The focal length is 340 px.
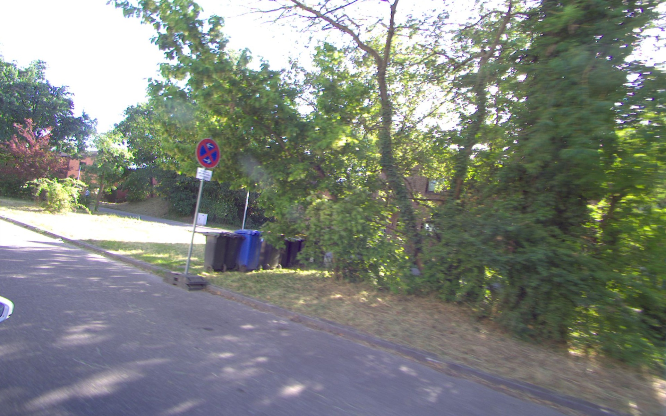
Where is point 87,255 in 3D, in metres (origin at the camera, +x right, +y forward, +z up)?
(-6.26, 8.67, -0.93)

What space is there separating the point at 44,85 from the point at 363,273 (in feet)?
109

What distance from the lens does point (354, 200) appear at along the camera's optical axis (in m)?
7.28

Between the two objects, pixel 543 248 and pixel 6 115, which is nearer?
pixel 543 248

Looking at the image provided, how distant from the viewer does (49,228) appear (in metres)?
12.0

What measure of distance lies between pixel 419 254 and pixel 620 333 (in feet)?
11.8

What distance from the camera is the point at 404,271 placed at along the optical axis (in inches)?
289

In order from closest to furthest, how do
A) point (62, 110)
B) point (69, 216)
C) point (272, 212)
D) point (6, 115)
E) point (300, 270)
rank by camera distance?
point (272, 212)
point (300, 270)
point (69, 216)
point (6, 115)
point (62, 110)

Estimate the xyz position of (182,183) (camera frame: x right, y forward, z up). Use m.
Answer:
(-13.29, 29.90, 2.82)

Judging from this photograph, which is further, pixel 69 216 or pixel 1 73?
pixel 1 73

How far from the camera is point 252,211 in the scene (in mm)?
37704

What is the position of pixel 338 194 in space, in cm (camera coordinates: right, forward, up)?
(9, 804, 52)

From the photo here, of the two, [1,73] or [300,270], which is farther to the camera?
[1,73]

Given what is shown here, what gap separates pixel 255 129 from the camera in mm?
7256

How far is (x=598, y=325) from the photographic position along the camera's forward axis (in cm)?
512

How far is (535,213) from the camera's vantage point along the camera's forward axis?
6.07 meters

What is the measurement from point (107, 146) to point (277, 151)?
1826 centimetres

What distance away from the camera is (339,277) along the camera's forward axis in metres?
8.22

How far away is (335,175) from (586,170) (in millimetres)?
5633

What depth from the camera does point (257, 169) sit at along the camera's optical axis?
8097 millimetres

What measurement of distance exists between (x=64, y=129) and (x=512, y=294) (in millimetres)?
34870

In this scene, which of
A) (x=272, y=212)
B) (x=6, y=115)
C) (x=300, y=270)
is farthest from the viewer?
(x=6, y=115)

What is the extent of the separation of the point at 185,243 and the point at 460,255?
10733mm
